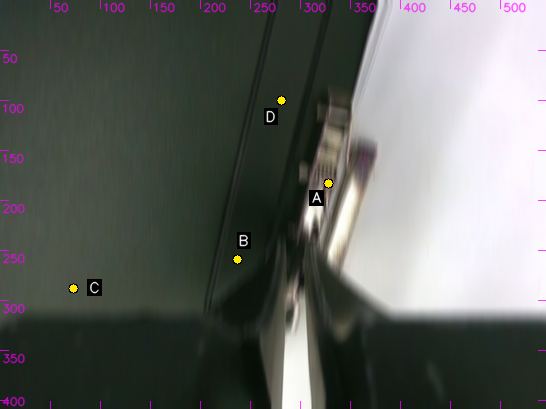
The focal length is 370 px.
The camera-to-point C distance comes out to 0.150m.
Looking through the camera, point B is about 0.155m away.
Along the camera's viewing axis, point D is 0.142m out.
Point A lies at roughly 0.149m from the camera.
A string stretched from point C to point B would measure 0.064m.
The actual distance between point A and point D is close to 0.038m.
